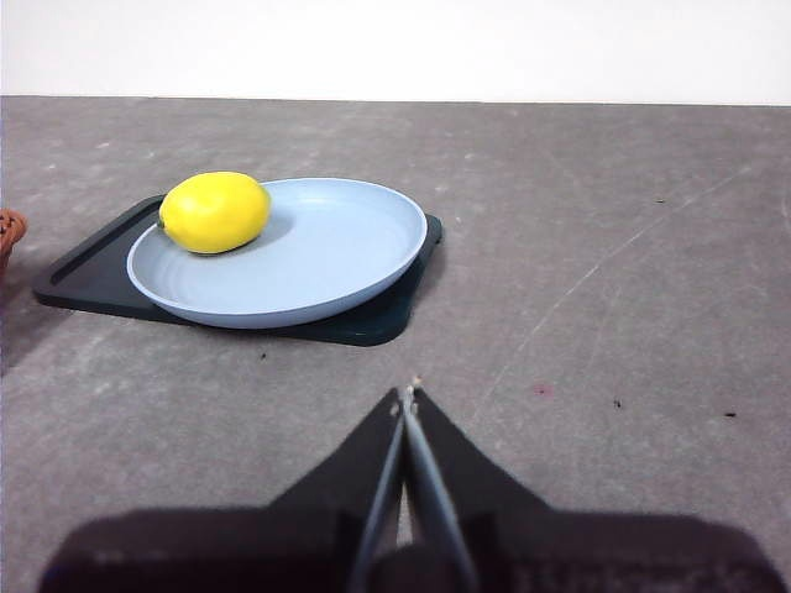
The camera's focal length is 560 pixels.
[request] If the camera pans steadily, which direction, right or left, makes the wicker basket located at column 12, row 221 drop out of view soonest?
A) left
B) right
[reply] B
[request] Cutting the print down the middle and keeping only the right piece, would you still have most of the wicker basket located at column 12, row 221?
A) no
B) yes
[reply] A
